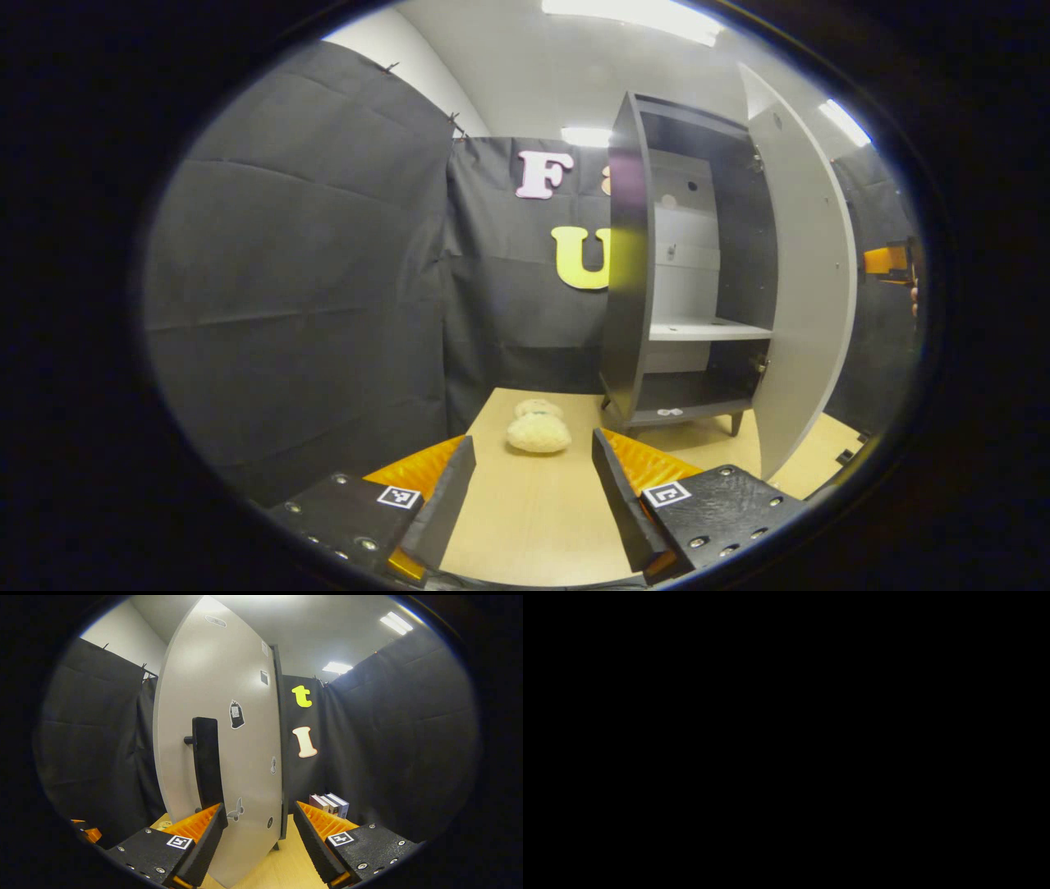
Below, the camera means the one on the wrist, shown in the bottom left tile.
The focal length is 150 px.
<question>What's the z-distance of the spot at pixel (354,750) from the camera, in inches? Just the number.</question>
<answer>37.1</answer>
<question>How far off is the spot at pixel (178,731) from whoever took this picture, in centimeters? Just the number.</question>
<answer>13.0</answer>
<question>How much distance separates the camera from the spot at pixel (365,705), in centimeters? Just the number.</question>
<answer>81.9</answer>
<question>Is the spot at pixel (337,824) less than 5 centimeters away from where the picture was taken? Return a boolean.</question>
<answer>False</answer>
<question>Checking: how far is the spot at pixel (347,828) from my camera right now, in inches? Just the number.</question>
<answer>3.2</answer>
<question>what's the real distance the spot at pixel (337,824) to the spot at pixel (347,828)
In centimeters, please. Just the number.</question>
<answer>1.0</answer>
